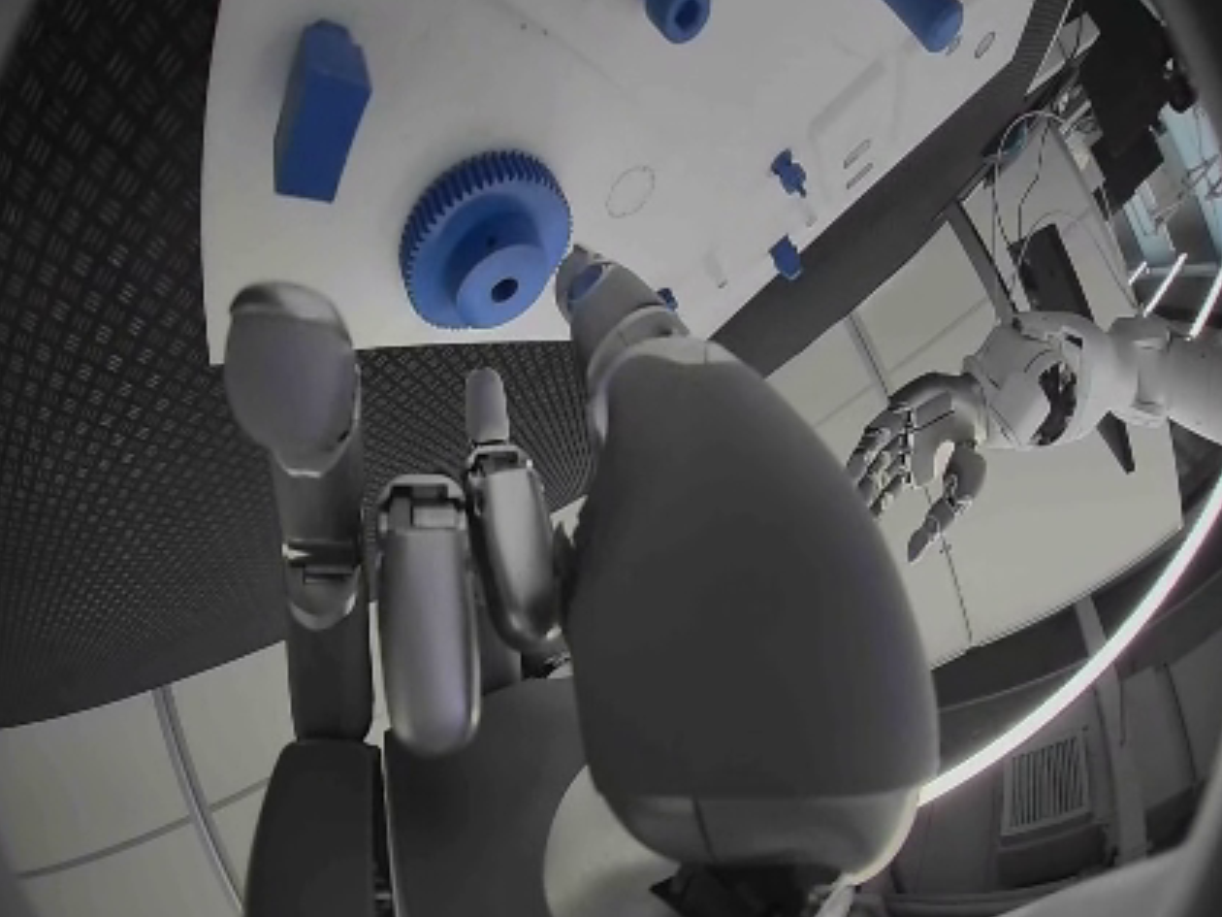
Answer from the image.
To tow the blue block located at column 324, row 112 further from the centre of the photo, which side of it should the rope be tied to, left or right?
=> left
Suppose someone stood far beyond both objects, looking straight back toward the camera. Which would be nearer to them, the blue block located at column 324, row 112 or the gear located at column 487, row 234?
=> the gear
